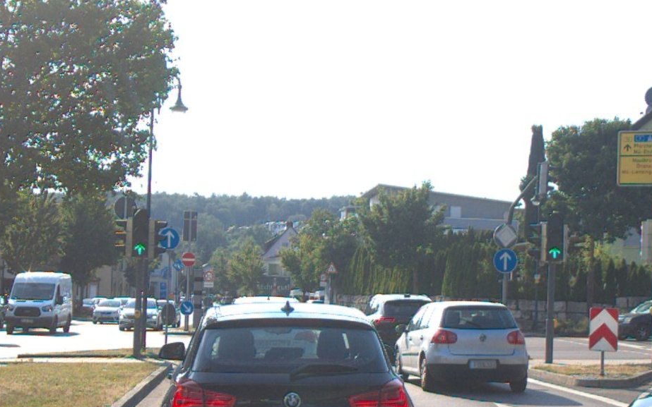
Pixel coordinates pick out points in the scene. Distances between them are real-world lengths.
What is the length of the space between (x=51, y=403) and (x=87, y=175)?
10.9 ft

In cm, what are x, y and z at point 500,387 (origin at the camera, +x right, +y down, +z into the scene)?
(299, 301, 1960)

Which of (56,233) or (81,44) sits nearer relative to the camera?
(81,44)

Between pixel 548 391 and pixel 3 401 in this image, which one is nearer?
pixel 3 401

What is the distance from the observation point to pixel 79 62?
15.6 meters

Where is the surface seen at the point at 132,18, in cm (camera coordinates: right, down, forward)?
(-283, -256, 1667)

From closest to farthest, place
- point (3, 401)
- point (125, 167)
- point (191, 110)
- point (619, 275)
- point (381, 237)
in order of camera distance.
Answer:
point (3, 401) < point (125, 167) < point (191, 110) < point (619, 275) < point (381, 237)

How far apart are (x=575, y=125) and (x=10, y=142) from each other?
43489 mm

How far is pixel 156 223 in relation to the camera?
27.6 m

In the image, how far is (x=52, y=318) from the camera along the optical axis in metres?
45.3

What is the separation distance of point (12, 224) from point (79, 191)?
48.0 meters

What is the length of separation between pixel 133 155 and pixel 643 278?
142 feet

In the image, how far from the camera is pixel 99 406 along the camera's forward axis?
1390 centimetres

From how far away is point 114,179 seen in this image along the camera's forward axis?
1563 centimetres

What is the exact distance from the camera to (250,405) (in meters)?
6.94

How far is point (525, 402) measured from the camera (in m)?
16.7

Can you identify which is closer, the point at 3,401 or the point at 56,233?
the point at 3,401

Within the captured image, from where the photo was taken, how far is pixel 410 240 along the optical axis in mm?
61126

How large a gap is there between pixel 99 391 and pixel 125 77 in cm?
424

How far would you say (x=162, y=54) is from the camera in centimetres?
1670

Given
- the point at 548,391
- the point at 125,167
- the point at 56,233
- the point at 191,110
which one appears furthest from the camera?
the point at 56,233

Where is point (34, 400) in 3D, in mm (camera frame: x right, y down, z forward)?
(-3804, 2449, 14604)

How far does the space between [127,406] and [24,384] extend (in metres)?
3.75
